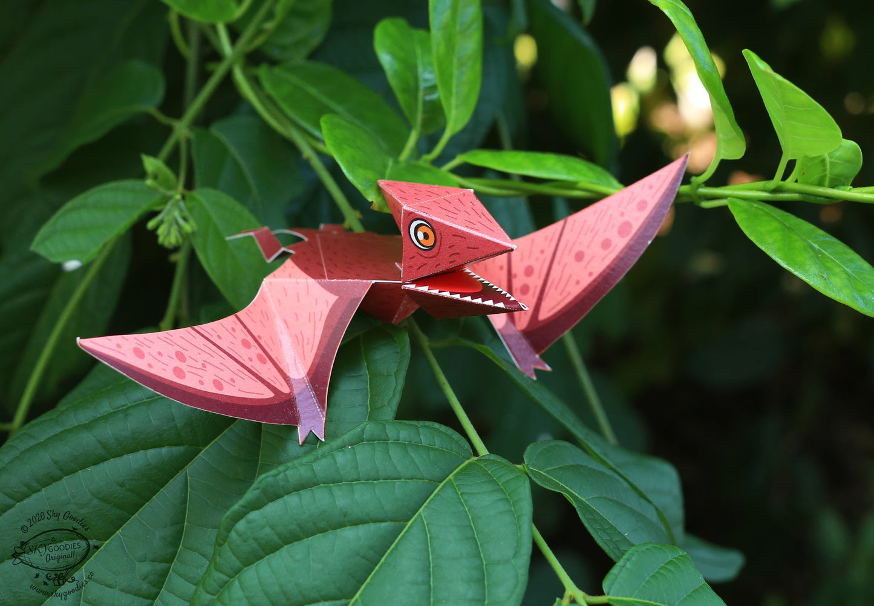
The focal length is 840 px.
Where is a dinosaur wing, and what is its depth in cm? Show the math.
Position in the image: (249, 354)
Edge pixels: (84, 349), (341, 338)
Size in pixels = sqrt((341 - 84)^2 + (349 - 338)^2) = 257 px
Physical size: about 9.1 cm
Distance from the camera = focal length * physical size / size in pixels = 840 * 9.1 / 257 = 29.7 cm
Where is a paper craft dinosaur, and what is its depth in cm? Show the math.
Position in the image: (389, 289)
Edge pixels: (100, 359), (664, 215)
Size in pixels = sqrt((664 - 100)^2 + (359 - 215)^2) = 582 px
Physical size: about 20.8 cm
Distance from the camera = focal length * physical size / size in pixels = 840 * 20.8 / 582 = 30.0 cm
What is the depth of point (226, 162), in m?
0.412
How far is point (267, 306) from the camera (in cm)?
30.0
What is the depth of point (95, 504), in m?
0.305
